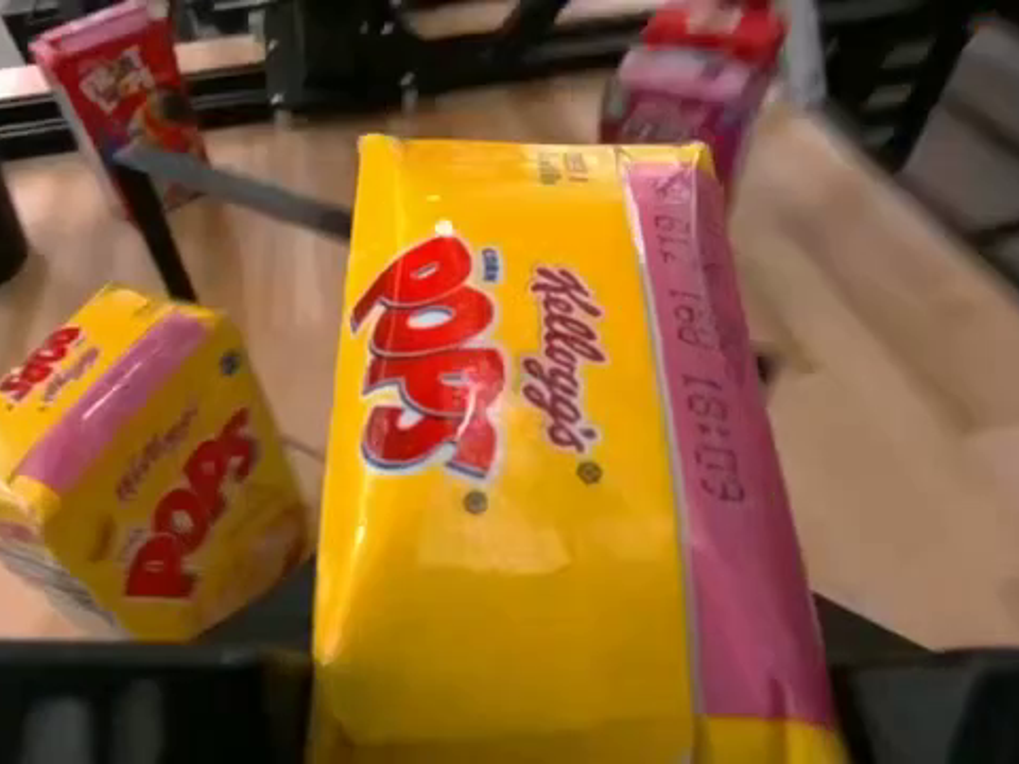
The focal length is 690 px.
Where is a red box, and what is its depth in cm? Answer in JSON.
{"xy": [105, 54], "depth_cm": 43.5}
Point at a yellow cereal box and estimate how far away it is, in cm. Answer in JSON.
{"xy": [109, 470], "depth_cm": 16.3}
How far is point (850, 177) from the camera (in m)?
0.511
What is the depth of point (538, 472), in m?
0.068
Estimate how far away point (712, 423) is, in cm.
7.1
